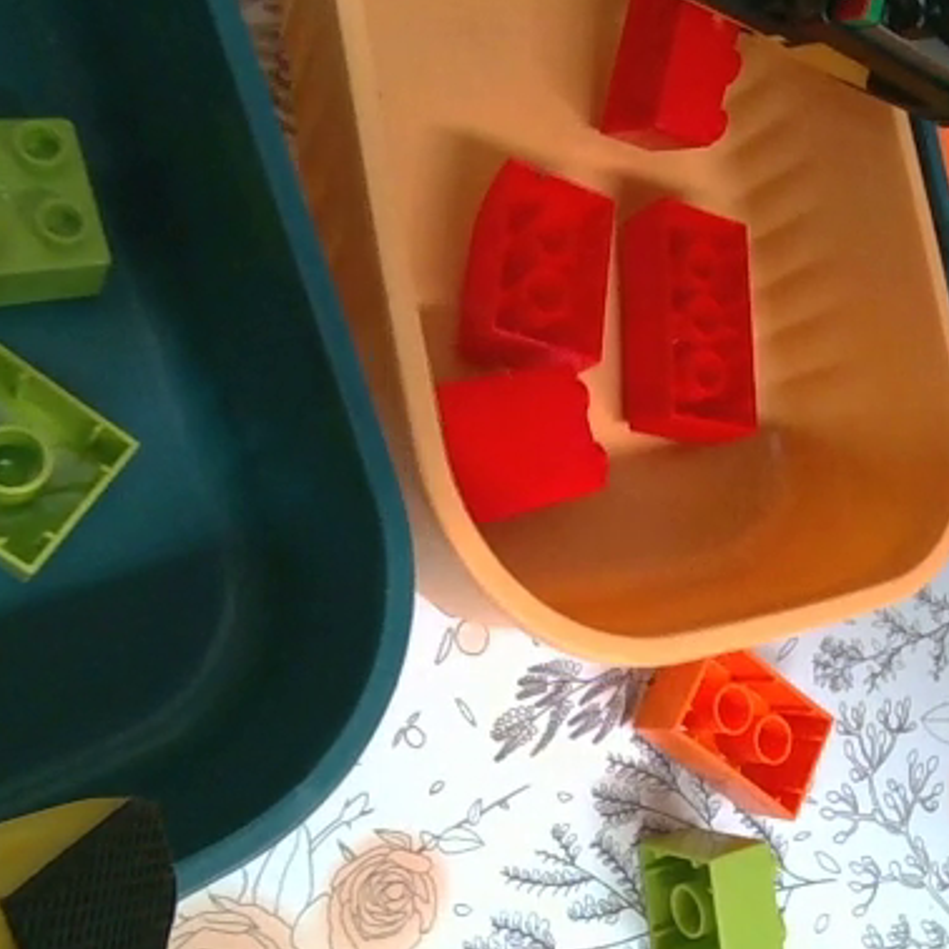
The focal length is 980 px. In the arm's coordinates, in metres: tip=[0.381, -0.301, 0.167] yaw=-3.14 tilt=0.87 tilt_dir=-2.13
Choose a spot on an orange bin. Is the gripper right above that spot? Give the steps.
Orange bin: pixel (455, 6)
Going straight down, the gripper lands at: (337, 799)
Error right in the image: about 0.040 m
Error up in the image: about 0.209 m
Image right, in the arm's axes = (cos(yaw), sin(yaw)) = (cos(-3.14), sin(-3.14)) = (-1.000, -0.002)
Image up, in the arm's axes = (-sin(yaw), cos(yaw)) = (0.002, -1.000)
Move = error right * image right + error up * image up = 0.040 * (-1.000, -0.002) + 0.209 * (0.002, -1.000) = (-0.040, -0.209) m
Goal = tip + move = (0.381, -0.301) + (-0.040, -0.209) = (0.341, -0.510) m
Distance to move = sqrt((-0.040)^2 + (-0.209)^2) = 0.213 m
Lined up (within 0.02 m)? 0.213 >= 0.02, so no
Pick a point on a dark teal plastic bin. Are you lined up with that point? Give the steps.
Dark teal plastic bin: pixel (199, 659)
Going straight down, the gripper lands at: (337, 799)
Error right in the image: about -0.012 m
Error up in the image: about 0.027 m
Image right, in the arm's axes = (cos(yaw), sin(yaw)) = (cos(-3.14), sin(-3.14)) = (-1.000, -0.002)
Image up, in the arm's axes = (-sin(yaw), cos(yaw)) = (0.002, -1.000)
Move = error right * image right + error up * image up = -0.012 * (-1.000, -0.002) + 0.027 * (0.002, -1.000) = (0.012, -0.027) m
Goal = tip + move = (0.381, -0.301) + (0.012, -0.027) = (0.393, -0.328) m
Distance to move = sqrt(0.012^2 + (-0.027)^2) = 0.030 m
Lined up (within 0.02 m)? 0.030 >= 0.02, so no
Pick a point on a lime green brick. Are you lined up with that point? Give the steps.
Lime green brick: pixel (8, 458)
Going straight down, the gripper lands at: (337, 799)
Error right in the image: about -0.052 m
Error up in the image: about 0.062 m
Image right, in the arm's axes = (cos(yaw), sin(yaw)) = (cos(-3.14), sin(-3.14)) = (-1.000, -0.002)
Image up, in the arm's axes = (-sin(yaw), cos(yaw)) = (0.002, -1.000)
Move = error right * image right + error up * image up = -0.052 * (-1.000, -0.002) + 0.062 * (0.002, -1.000) = (0.052, -0.062) m
Goal = tip + move = (0.381, -0.301) + (0.052, -0.062) = (0.433, -0.363) m
Distance to move = sqrt(0.052^2 + (-0.062)^2) = 0.081 m
Lined up (within 0.02 m)? 0.081 >= 0.02, so no
